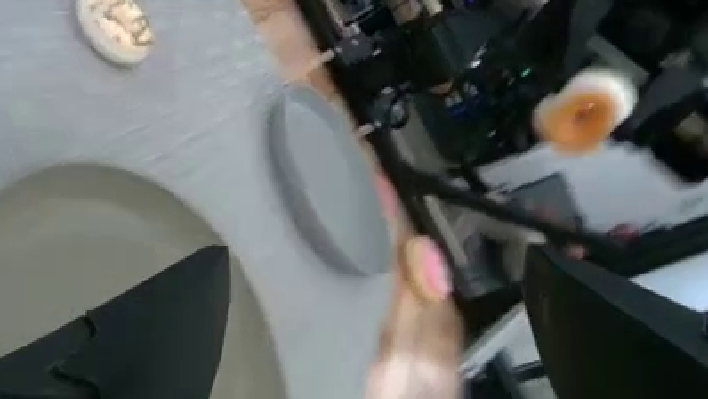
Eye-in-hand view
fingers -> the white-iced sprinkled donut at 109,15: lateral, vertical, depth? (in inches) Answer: 5.4 in to the left / 1.1 in up / 9.6 in forward.
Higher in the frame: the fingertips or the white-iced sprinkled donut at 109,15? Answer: The white-iced sprinkled donut at 109,15.
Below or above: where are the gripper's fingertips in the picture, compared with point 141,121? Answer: Below.
